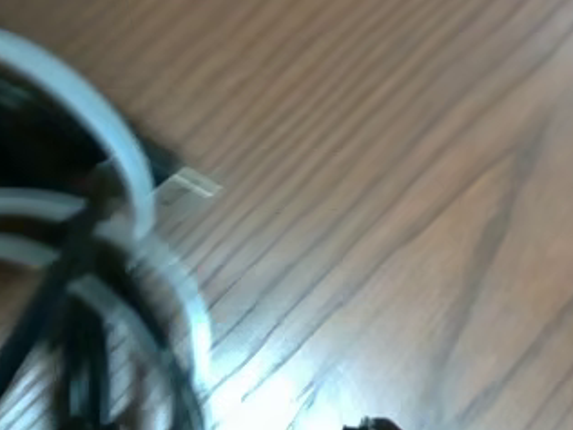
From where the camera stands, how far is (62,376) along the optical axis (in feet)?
0.430

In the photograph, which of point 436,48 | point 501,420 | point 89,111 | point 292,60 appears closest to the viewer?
point 89,111

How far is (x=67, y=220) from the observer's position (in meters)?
0.128

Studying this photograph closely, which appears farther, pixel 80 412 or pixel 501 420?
pixel 501 420

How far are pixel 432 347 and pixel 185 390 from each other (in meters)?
0.081

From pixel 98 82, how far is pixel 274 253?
6.1 centimetres

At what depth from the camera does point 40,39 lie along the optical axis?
12.4 cm

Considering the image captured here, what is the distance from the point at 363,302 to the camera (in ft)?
0.559

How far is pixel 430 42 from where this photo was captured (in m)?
0.174

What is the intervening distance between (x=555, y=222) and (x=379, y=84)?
84 millimetres

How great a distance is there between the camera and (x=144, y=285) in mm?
139

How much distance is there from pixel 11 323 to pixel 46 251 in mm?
18

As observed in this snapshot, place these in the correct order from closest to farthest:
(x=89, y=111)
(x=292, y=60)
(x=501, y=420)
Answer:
(x=89, y=111), (x=292, y=60), (x=501, y=420)

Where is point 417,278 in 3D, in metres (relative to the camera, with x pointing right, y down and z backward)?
(0.039, 0.019, -0.179)

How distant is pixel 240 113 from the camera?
148 mm

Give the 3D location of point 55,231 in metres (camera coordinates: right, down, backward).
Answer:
(-0.052, 0.004, -0.128)

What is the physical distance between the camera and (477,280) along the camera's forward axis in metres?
0.191

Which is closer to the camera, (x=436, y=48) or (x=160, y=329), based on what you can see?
(x=160, y=329)

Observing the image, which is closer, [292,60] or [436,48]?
[292,60]

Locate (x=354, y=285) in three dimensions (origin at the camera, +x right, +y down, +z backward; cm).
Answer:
(1.9, 2.0, -16.8)

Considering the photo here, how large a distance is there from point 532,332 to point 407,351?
53 millimetres

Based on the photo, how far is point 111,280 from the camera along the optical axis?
0.131 meters
